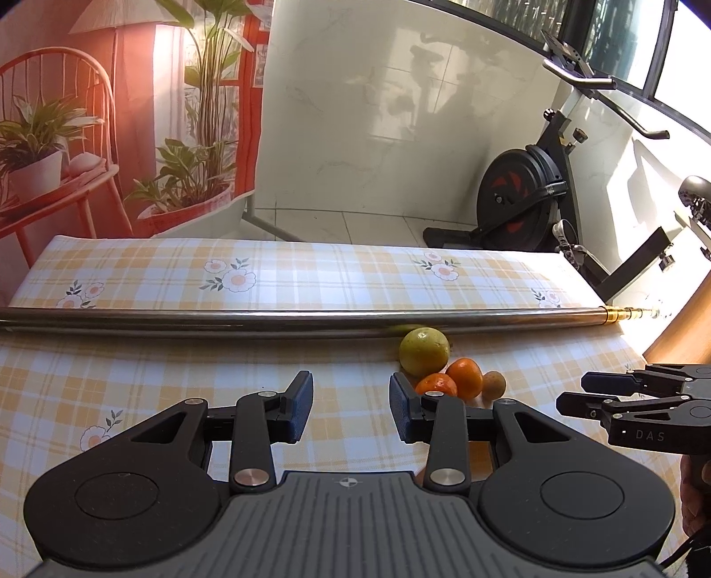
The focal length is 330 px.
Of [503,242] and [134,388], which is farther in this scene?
[503,242]

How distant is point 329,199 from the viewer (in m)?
1.39

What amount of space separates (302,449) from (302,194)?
1250mm

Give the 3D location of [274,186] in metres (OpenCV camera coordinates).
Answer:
(-0.305, -0.466, 1.289)

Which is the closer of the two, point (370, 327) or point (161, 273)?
point (370, 327)

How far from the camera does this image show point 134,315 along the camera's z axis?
258 mm

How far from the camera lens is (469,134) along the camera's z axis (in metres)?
1.26

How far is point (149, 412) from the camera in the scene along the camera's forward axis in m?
0.22

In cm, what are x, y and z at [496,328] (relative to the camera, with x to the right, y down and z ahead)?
(16.6, 3.2, 34.9)

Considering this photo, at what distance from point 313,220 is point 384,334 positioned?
1.12 metres

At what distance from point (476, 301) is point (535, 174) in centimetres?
91.1

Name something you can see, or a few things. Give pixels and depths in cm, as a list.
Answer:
- tablecloth (133, 378): 24.0 cm
- exercise bike (525, 200): 103.2 cm

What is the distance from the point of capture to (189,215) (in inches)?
34.97

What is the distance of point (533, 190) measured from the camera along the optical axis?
1.02 meters

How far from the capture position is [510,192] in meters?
1.14

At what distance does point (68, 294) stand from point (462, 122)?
4.731ft

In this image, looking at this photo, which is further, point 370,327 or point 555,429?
point 370,327

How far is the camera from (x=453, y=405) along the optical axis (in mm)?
93
